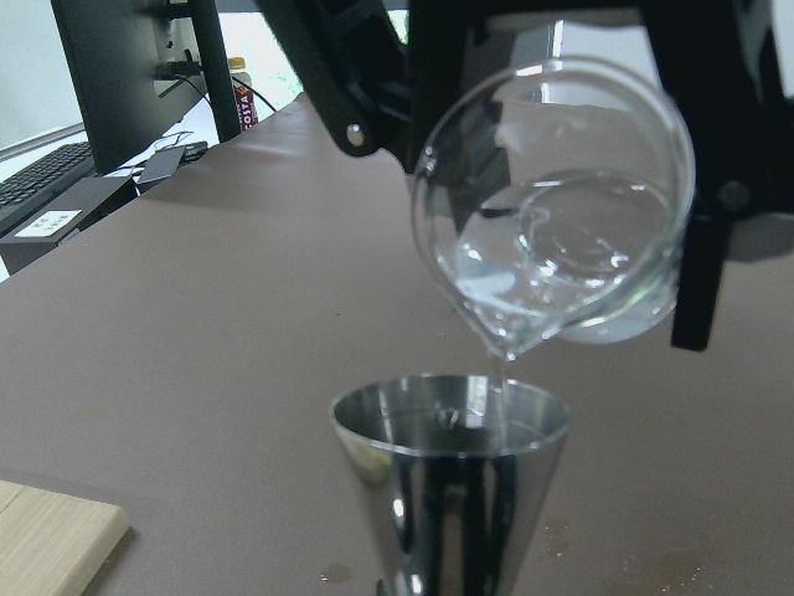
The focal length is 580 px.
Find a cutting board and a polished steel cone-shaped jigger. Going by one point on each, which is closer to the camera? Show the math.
Cutting board: pixel (58, 537), depth ≈ 29.8 cm
Polished steel cone-shaped jigger: pixel (444, 503), depth ≈ 9.7 cm
Comparison: 9.7 < 29.8
Closer to the camera: polished steel cone-shaped jigger
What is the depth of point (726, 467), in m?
0.34
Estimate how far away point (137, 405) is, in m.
0.41
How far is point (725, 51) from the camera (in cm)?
9.2
